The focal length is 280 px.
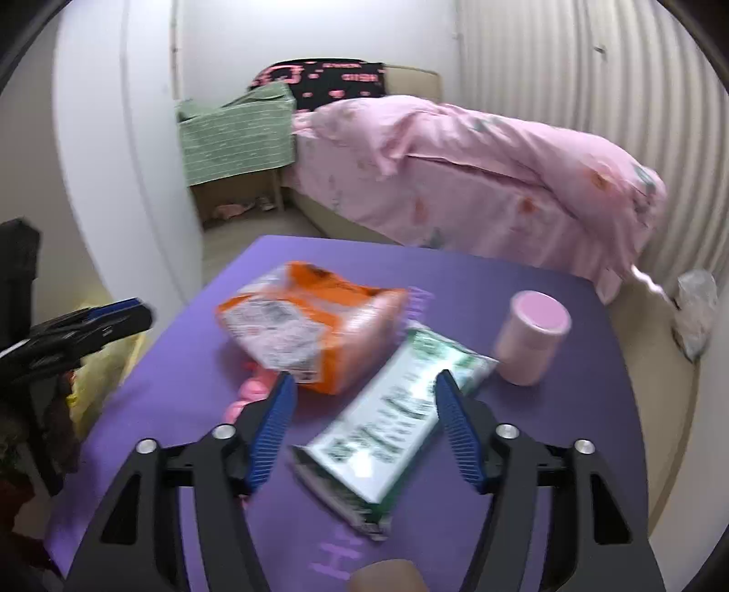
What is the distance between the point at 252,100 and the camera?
132.7cm

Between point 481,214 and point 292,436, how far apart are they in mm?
503

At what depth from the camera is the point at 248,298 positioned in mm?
240

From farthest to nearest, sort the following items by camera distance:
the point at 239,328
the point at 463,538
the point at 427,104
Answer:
the point at 427,104 > the point at 239,328 > the point at 463,538

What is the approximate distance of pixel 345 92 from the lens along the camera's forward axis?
1.599 m

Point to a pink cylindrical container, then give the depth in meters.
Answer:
[531,337], 0.181 meters

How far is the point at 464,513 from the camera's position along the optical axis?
140mm

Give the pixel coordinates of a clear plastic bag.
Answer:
(695, 309)

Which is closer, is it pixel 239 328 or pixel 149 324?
pixel 149 324

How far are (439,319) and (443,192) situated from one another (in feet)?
1.337

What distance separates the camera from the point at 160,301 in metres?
0.553

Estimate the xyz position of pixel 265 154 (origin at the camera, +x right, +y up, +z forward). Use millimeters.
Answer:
(-588, 902, 1417)

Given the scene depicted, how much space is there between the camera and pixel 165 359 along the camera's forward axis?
0.822 feet

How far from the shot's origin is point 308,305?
0.819 ft

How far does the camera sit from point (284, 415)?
3.85 inches

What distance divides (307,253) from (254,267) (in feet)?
0.257

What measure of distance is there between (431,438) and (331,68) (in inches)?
88.25

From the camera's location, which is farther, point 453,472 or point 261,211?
point 261,211

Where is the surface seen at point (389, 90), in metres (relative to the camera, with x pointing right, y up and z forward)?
(0.194, 1.699, 1.729)
